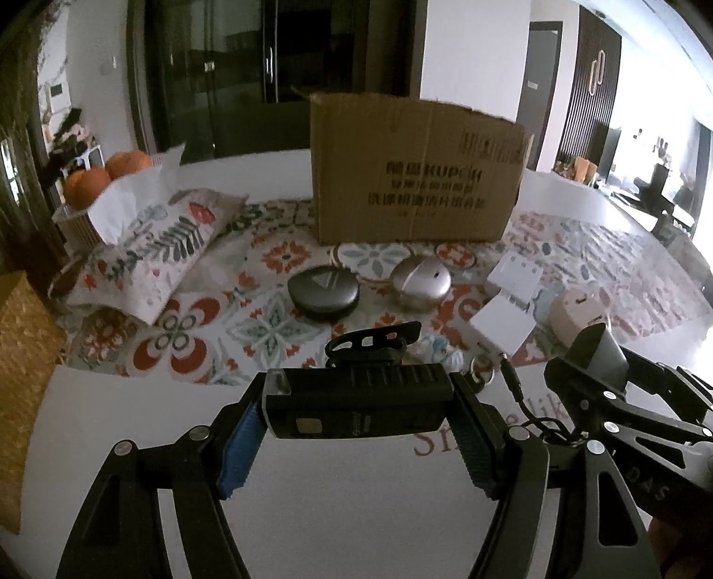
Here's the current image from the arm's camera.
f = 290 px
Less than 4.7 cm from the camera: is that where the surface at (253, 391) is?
No
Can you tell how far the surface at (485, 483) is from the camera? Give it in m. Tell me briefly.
The surface at (485, 483) has a depth from the camera of 0.060 m.
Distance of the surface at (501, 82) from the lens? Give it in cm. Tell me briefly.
From the viewpoint of this photo, the surface at (501, 82) is 111.5 cm away.
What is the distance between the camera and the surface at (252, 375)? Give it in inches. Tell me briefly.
From where the picture was taken, the surface at (252, 375) is about 7.5 in away.
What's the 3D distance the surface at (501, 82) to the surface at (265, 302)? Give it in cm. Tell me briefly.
Between the surface at (501, 82) and the surface at (265, 302), the distance is 169.1 cm.
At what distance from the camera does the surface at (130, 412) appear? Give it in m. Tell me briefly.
The depth of the surface at (130, 412) is 0.154 m.
